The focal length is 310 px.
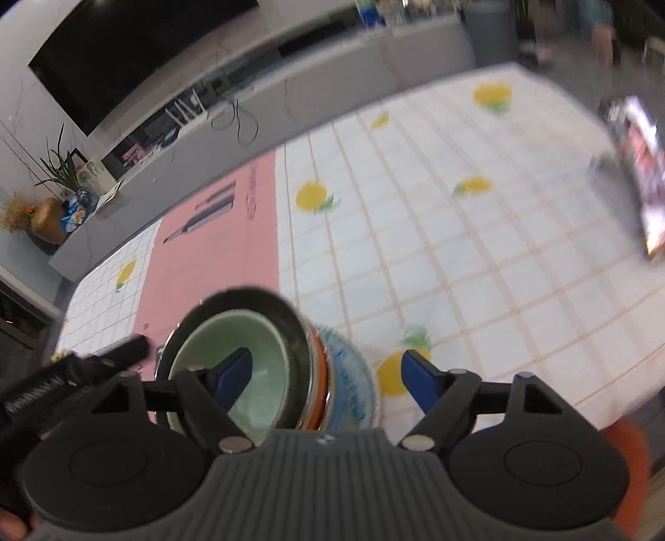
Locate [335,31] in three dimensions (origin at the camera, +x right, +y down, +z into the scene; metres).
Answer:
(0.039, -1.329, 1.275)

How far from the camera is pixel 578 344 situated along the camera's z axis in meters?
0.198

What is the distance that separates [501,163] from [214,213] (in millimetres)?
472

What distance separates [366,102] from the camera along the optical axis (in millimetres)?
1366

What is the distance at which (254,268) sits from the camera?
406 mm

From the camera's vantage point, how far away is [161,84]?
49.91 inches

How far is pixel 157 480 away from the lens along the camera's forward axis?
41 millimetres

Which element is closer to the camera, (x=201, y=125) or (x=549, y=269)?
(x=549, y=269)

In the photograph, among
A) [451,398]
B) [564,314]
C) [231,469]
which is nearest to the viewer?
[231,469]

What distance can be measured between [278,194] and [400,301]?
28.0cm

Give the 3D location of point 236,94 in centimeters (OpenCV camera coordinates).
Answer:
(-47.6, -96.4, 136.2)

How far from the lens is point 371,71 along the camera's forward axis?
123.7 cm

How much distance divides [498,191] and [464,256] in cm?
10.3

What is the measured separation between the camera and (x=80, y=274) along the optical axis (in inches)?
73.32

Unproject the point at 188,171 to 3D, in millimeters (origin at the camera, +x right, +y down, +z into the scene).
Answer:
(-750, -586, 1481)

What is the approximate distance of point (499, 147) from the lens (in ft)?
1.142

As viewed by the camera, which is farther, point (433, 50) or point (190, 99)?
point (190, 99)

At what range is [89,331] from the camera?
1.783 ft

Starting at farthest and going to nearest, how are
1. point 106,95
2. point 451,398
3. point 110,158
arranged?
point 110,158 > point 106,95 > point 451,398

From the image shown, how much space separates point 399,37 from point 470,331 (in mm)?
1468

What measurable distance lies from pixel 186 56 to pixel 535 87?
159.7cm

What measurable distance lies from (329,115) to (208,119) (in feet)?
1.968
